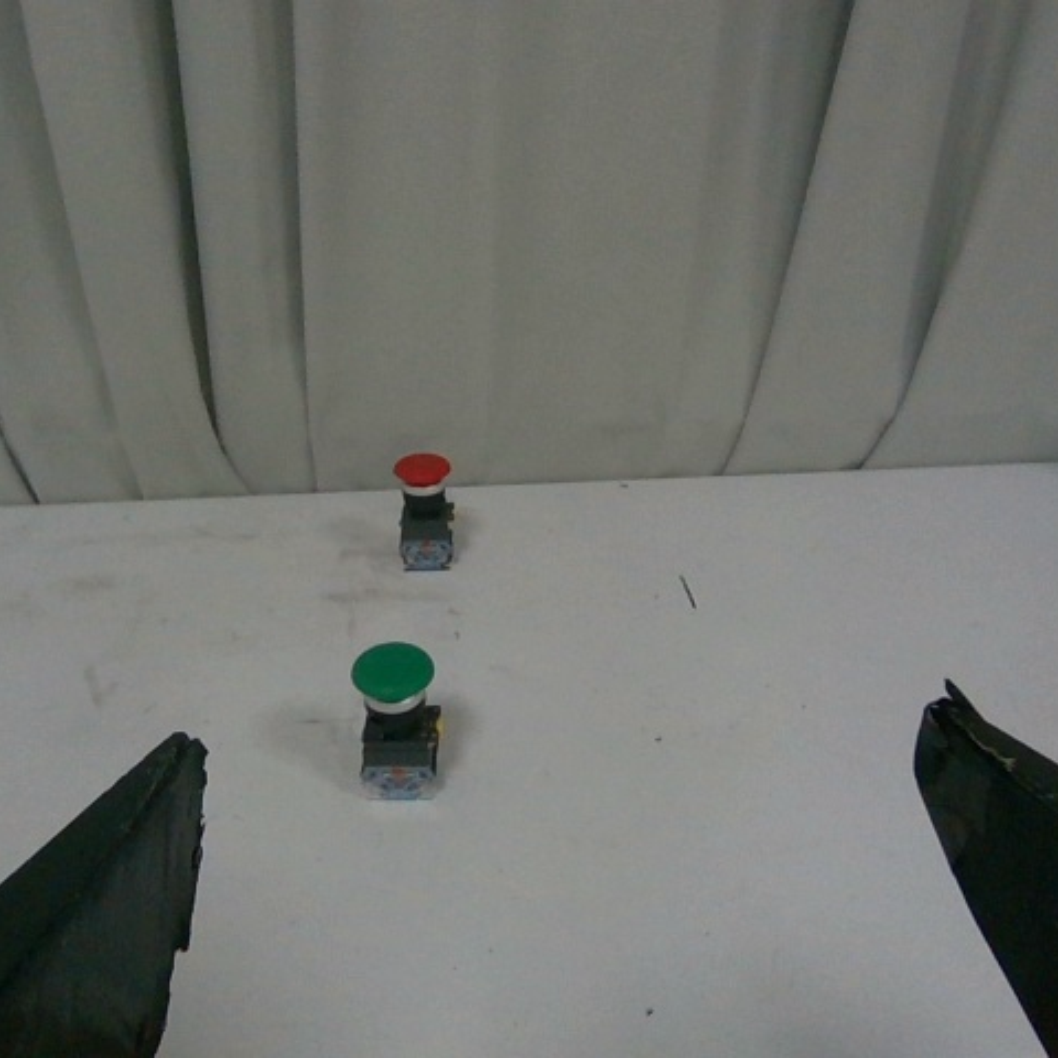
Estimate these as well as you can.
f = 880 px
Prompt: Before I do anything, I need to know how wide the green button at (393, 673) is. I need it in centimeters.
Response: 3.6

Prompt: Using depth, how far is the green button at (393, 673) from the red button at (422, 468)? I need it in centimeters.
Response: 21.3

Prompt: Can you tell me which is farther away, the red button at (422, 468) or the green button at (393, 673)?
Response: red button

